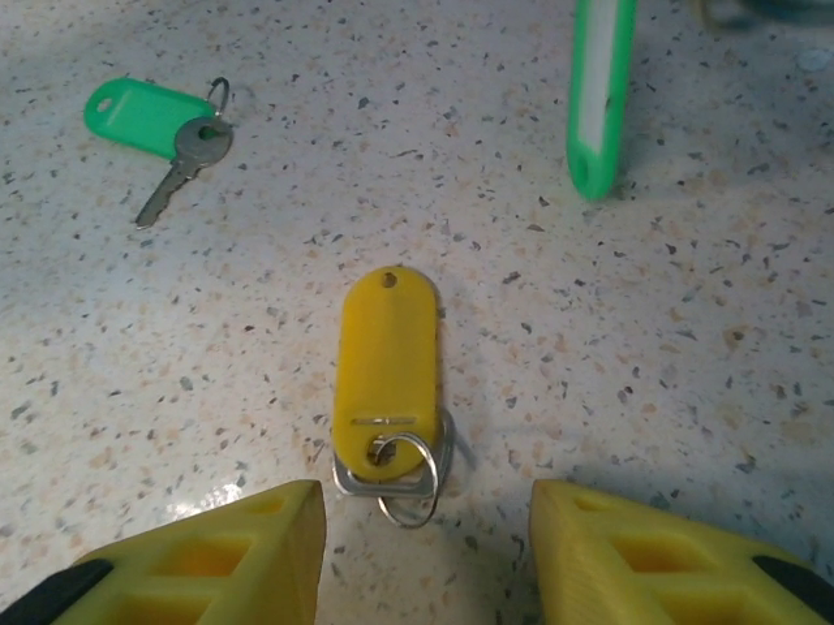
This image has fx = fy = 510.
Would nudging the green key at pixel <155, 120> rightward in the camera's view give it more room from the yellow-tagged key at pixel <387, 365>?
No
Along the camera's left-right direction, which way would the yellow-tagged key at pixel <387, 365> have to move to get closer to the green key at pixel <155, 120>: right or left?
Left
